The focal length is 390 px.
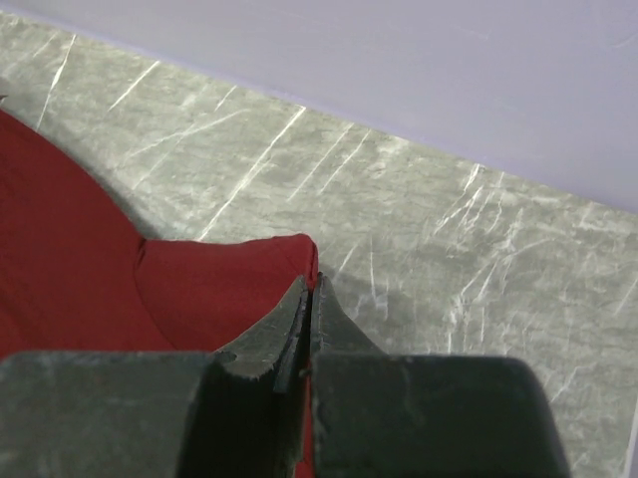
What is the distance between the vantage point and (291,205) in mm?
334

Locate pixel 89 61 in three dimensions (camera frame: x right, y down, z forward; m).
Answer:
(-0.229, -0.169, 0.373)

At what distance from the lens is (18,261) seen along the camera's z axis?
31.3cm

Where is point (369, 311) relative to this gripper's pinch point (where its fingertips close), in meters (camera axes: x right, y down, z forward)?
(0.039, 0.041, 0.163)

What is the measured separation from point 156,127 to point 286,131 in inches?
4.72

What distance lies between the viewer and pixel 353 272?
32.0cm

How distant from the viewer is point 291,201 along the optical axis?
335 mm

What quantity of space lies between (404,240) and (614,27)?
187 mm

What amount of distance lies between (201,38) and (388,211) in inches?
8.52

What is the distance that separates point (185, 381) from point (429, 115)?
317 mm

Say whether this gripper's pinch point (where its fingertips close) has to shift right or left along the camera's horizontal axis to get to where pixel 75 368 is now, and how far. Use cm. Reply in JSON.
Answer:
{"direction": "left", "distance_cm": 1.6}

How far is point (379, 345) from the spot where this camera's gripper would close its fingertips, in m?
0.18

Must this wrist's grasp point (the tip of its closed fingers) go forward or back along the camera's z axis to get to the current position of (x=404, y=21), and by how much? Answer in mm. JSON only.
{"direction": "forward", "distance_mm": 88}

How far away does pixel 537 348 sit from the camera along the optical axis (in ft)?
0.99

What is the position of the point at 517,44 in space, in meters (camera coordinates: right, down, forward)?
(0.110, -0.110, 0.222)

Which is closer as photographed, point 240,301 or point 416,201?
point 240,301

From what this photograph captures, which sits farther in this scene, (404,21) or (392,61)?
(392,61)

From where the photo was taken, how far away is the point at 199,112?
35.7 cm

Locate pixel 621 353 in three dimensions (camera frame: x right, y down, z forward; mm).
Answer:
(228, 90, 300)

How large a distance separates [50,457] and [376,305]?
0.29 metres

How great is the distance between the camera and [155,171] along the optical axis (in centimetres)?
34.5

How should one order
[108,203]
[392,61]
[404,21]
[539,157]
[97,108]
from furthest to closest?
[97,108]
[108,203]
[539,157]
[392,61]
[404,21]

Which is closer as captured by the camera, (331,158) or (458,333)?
(458,333)

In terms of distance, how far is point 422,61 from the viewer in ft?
0.86

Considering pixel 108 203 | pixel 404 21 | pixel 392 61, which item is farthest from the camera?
pixel 108 203

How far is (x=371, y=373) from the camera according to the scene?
33 millimetres

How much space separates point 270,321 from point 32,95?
408 millimetres
